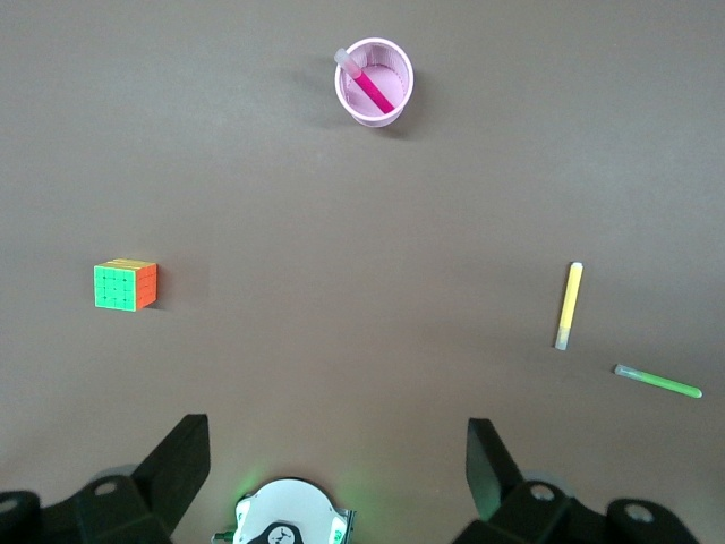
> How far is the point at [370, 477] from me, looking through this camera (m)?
0.724 m.
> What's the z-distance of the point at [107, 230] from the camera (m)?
0.652 m.
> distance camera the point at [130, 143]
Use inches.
24.5 in.
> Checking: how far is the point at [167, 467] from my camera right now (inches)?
4.7 in.
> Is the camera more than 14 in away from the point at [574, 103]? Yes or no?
Yes.
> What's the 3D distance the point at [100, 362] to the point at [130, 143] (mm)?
349 mm.
